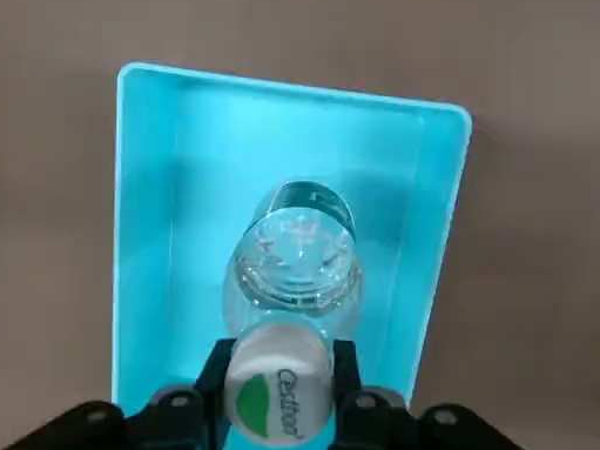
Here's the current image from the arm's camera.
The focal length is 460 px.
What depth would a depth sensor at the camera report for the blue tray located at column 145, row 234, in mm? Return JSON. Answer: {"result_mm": 380}
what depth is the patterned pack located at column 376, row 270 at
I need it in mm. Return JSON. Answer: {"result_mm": null}
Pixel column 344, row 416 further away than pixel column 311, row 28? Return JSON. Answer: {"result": false}
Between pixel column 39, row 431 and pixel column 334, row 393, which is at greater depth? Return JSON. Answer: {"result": "pixel column 334, row 393"}
